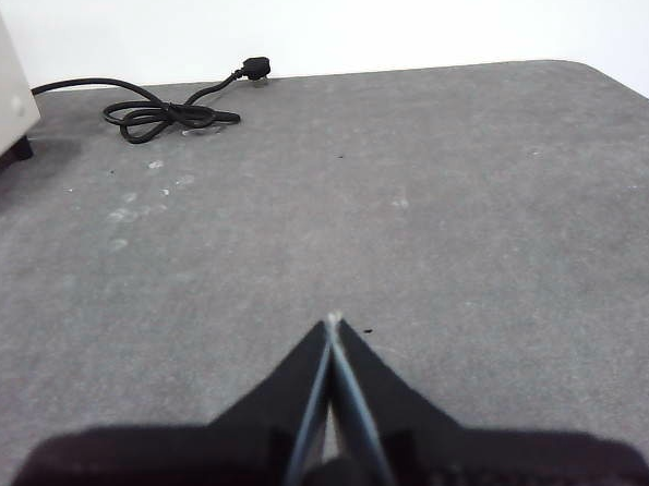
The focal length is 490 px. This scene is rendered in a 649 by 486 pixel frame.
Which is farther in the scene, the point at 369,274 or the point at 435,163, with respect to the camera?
the point at 435,163

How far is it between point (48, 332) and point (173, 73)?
1.690 ft

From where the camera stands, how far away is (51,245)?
38.3 centimetres

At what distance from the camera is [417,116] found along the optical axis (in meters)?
0.58

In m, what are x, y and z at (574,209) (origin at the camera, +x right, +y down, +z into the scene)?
(0.202, -0.027, 0.395)

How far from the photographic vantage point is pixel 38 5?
65.6 centimetres

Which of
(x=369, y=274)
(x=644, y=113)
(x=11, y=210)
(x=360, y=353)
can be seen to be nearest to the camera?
(x=360, y=353)

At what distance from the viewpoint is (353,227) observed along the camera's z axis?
38.8 centimetres

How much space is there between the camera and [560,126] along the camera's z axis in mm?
532

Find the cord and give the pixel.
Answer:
(163, 107)

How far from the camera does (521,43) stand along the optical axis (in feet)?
2.32

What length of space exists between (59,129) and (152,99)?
4.92 inches

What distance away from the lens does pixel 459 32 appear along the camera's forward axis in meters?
0.70

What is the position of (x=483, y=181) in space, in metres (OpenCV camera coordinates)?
(0.143, -0.056, 0.440)

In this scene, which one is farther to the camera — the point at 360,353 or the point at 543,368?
the point at 543,368

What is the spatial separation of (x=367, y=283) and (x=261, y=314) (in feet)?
0.24

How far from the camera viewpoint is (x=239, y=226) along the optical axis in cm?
39.6

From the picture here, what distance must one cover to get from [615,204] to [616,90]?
0.31 meters
